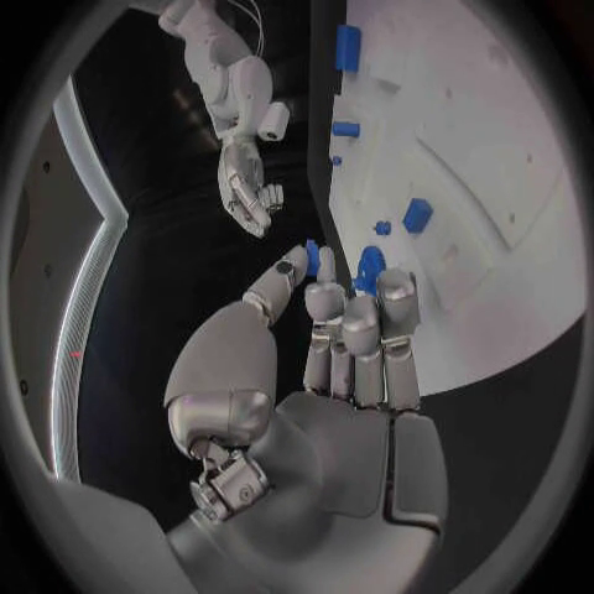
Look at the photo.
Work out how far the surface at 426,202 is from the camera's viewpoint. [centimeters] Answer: 10.9 cm
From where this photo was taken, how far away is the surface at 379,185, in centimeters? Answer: 18.0 cm
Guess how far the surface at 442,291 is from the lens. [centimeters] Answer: 10.7 cm
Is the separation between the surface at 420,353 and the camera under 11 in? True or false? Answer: true
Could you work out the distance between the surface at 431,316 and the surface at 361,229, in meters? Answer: 0.167 m
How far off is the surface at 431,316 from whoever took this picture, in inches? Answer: 5.0 in
